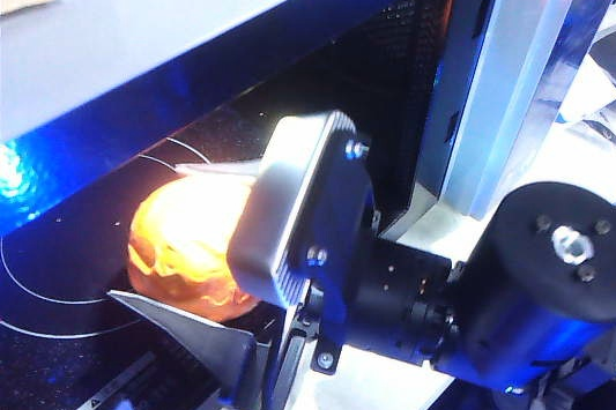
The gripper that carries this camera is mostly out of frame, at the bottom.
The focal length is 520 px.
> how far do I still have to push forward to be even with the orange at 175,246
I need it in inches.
5.3 inches
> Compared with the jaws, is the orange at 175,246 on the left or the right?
left
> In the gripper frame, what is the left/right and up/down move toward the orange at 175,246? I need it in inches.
3.4 inches to the left; 2.3 inches down
